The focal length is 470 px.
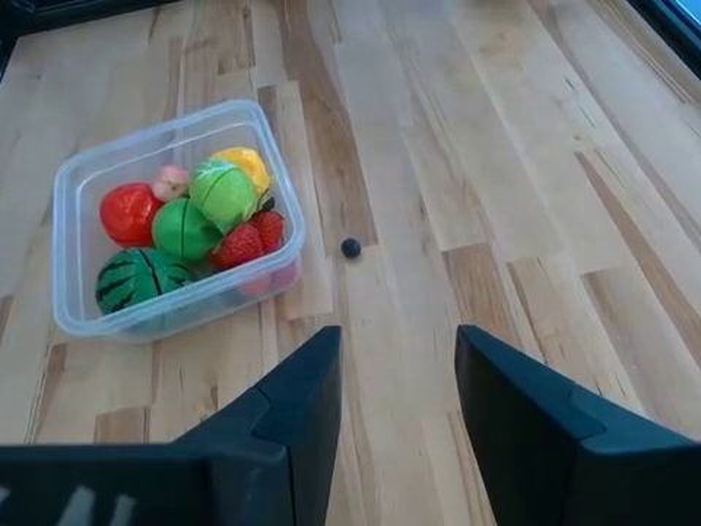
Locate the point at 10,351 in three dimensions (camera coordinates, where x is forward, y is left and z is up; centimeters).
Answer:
(37.6, 26.9, -7.0)

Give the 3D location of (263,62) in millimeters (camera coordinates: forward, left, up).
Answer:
(547, 100, 231)

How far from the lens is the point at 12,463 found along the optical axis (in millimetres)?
36

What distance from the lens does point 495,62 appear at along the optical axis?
0.493m

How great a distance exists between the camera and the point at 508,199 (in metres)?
0.393

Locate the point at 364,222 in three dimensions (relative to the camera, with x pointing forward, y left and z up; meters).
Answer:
(0.399, -0.012, 0.034)

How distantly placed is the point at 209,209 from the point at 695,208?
1.230 feet

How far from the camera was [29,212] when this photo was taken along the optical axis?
0.461m

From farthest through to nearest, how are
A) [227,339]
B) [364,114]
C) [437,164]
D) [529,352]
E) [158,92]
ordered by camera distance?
[158,92] > [364,114] > [437,164] > [227,339] > [529,352]

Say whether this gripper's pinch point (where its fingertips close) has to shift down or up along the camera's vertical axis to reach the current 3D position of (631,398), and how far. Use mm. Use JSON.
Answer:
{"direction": "down", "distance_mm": 67}

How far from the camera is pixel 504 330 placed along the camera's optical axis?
1.087 feet

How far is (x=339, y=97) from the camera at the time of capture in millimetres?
494

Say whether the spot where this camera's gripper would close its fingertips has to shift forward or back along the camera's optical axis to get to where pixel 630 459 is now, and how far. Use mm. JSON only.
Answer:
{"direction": "back", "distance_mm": 61}

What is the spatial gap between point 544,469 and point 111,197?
0.392 meters

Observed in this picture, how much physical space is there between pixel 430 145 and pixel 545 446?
39.9cm

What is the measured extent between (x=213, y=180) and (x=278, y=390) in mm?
295

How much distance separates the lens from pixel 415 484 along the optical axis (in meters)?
0.285

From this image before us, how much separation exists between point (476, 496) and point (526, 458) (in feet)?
0.783

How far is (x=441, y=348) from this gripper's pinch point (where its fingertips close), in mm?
231

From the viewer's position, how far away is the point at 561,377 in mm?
77

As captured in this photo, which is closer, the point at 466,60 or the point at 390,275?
the point at 390,275

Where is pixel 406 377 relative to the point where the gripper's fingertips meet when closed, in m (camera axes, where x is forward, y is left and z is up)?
(0.214, -0.026, -0.059)

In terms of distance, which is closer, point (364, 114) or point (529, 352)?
point (529, 352)

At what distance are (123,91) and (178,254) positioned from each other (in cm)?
30.9

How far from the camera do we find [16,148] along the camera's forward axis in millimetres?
521

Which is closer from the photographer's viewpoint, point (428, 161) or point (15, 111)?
point (428, 161)

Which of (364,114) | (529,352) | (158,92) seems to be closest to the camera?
(529,352)
